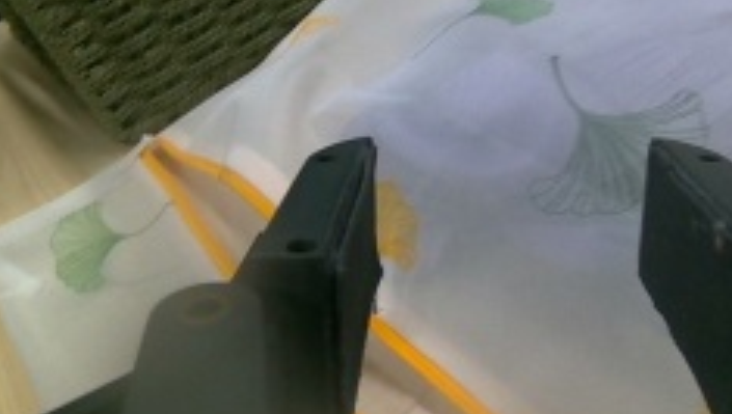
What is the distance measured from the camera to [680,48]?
0.199 m

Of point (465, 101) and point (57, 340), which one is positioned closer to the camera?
point (465, 101)

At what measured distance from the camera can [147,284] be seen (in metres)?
0.298

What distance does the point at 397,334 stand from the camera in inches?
8.36

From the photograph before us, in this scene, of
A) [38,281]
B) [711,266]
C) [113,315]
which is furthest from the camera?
[38,281]

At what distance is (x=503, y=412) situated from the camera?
19.3 cm

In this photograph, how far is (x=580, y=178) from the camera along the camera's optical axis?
7.48 inches

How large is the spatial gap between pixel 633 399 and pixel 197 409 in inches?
5.82

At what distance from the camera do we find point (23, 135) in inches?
16.89

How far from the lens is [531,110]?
210 mm

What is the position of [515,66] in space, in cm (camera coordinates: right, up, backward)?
(5.1, 4.8, -22.5)

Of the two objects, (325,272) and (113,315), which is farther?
(113,315)

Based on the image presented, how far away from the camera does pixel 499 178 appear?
0.205 meters

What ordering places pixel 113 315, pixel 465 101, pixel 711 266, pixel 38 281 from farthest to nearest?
pixel 38 281 → pixel 113 315 → pixel 465 101 → pixel 711 266

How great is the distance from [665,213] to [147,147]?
0.307 metres

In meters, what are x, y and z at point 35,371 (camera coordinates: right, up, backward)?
(-0.125, -0.063, -0.284)

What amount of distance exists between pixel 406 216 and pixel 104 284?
15.4 cm

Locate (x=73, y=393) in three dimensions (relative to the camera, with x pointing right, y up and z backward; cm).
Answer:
(-10.6, -6.8, -26.9)

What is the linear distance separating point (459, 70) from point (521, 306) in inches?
3.58

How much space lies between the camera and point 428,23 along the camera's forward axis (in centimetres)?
28.5

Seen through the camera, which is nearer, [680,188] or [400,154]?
[680,188]

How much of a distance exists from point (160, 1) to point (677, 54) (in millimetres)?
261

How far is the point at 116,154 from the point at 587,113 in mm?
271
